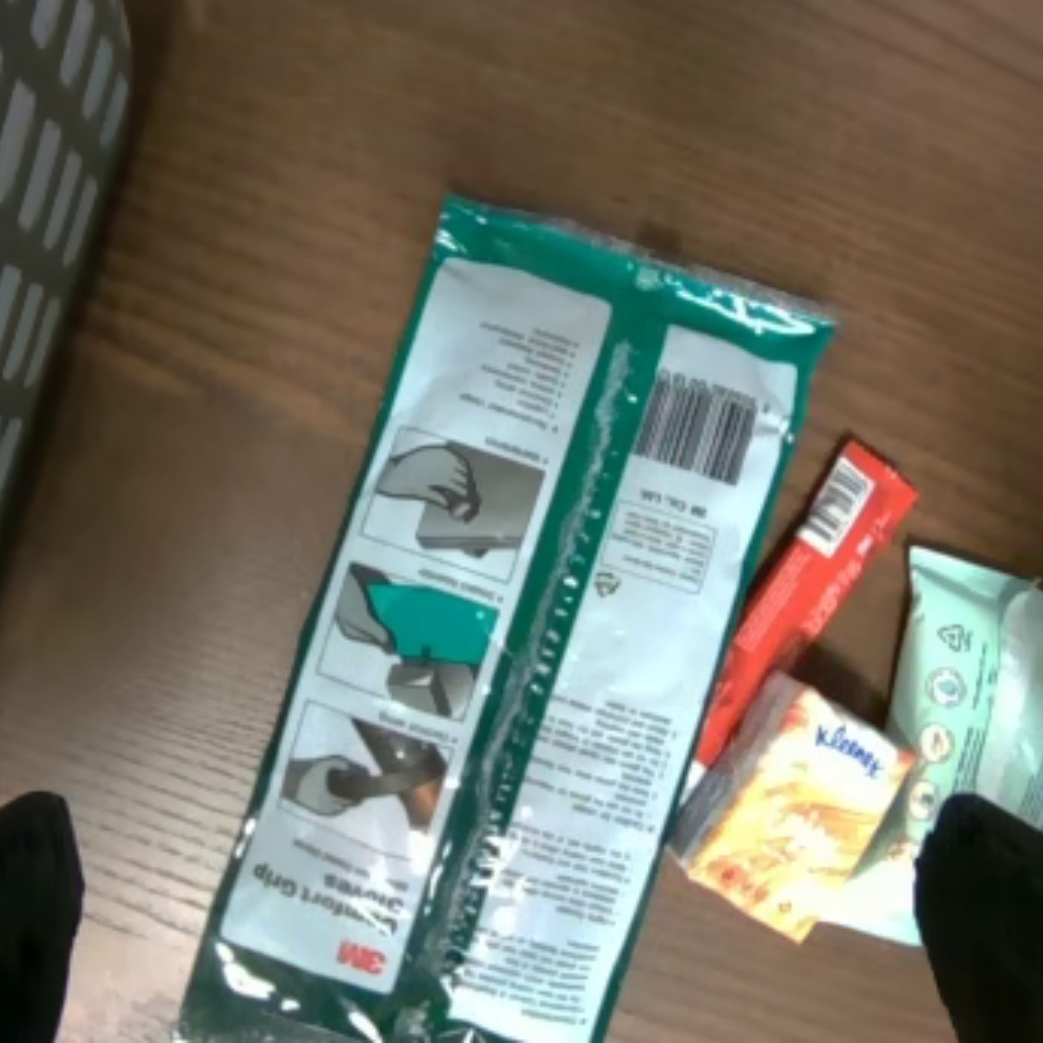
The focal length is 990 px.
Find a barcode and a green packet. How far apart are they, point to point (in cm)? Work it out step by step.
Barcode: pixel (701, 416), depth ≈ 32.8 cm
Green packet: pixel (432, 902), depth ≈ 32.0 cm
Gap in the image plane ≈ 18.2 cm
Depth gap = 32.8 − 32.0 = 0.8 cm
Distance = √(gap in the image plane² + depth gap²) = √(18.2² + 0.8²) = 18.2 cm
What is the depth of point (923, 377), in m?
0.355
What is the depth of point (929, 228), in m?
0.356
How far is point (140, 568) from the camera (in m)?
0.331
